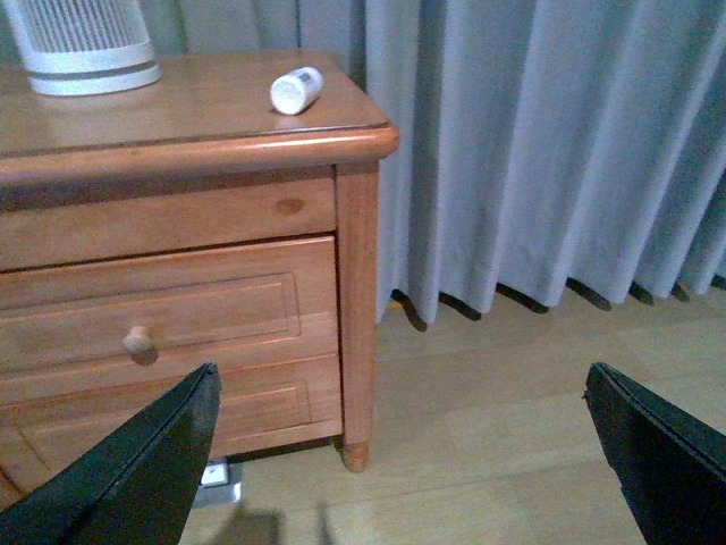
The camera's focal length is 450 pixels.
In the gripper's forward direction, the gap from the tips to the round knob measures 25.4 centimetres.
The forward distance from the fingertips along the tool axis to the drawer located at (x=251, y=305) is 28.8 centimetres.
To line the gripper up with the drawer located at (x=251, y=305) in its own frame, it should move 11.7 centimetres left and 17.3 centimetres down.
